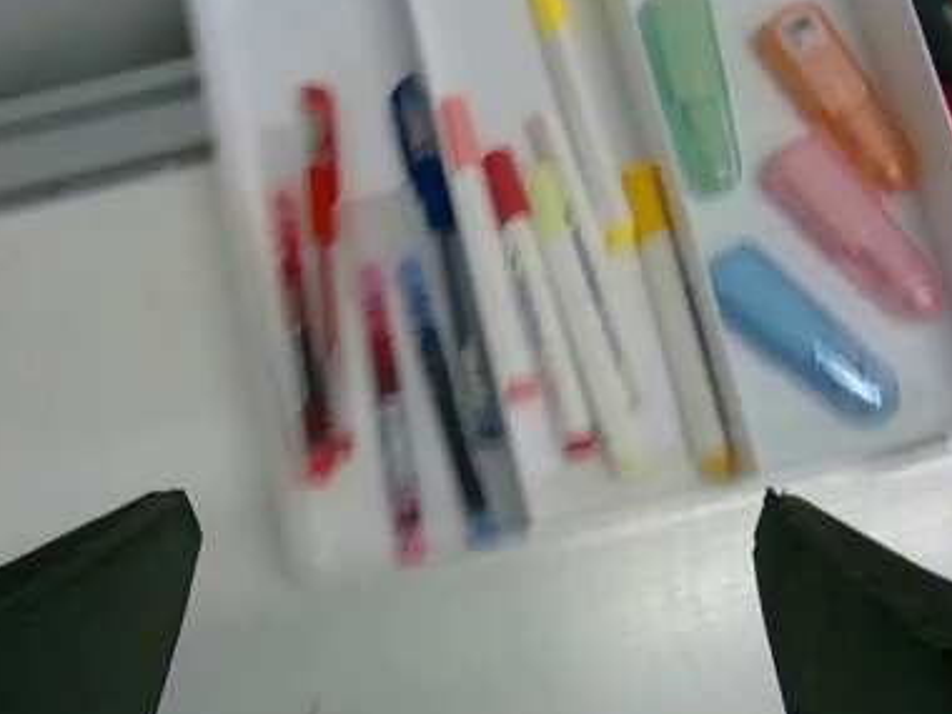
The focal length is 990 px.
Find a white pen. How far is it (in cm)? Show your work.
Pixel: (527, 266)
Endpoints: (493, 153), (583, 456)
Apparent size = √((583 - 493)² + (456 - 153)²) = 316 px
Actual size ≈ 12.1 cm
Distance = focal length · actual size / apparent size = 990 · 12.1 / 316 = 37.9 cm
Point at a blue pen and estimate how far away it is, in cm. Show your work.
Pixel: (409, 103)
Endpoints: (404, 80), (486, 439)
Apparent size = √((486 - 404)² + (439 - 80)²) = 368 px
Actual size ≈ 14.4 cm
Distance = focal length · actual size / apparent size = 990 · 14.4 / 368 = 38.7 cm
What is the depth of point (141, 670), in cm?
13.1
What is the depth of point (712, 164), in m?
0.377
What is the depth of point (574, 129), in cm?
38.5
